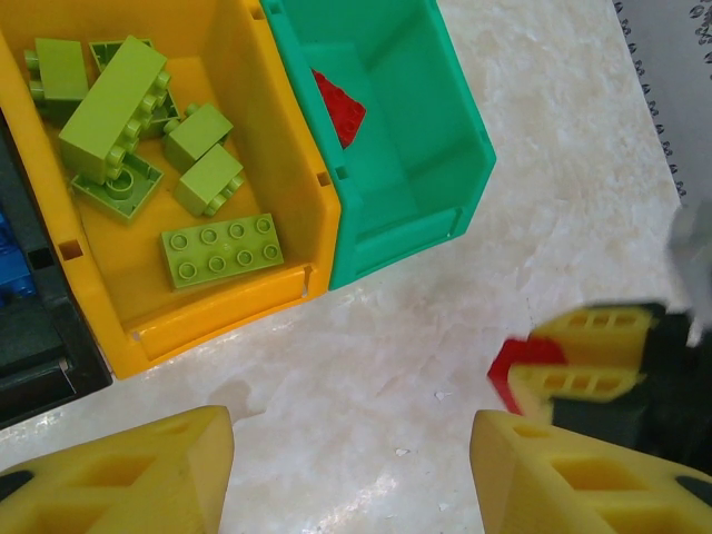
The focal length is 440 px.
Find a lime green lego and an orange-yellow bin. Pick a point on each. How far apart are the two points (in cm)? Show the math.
Lime green lego: pixel (216, 250), depth ≈ 24.4 cm
Orange-yellow bin: pixel (218, 47), depth ≈ 24.8 cm
Difference across the image ≈ 11.7 cm
Depth difference = 24.8 - 24.4 = 0.4 cm
Total distance = sqrt(difference across the image^2 + depth difference^2) = sqrt(11.7^2 + 0.4^2) = 11.7 cm
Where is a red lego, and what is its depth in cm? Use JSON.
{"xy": [347, 114], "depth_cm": 29.7}
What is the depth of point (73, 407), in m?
0.22
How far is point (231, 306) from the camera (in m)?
0.23
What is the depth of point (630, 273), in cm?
46.5
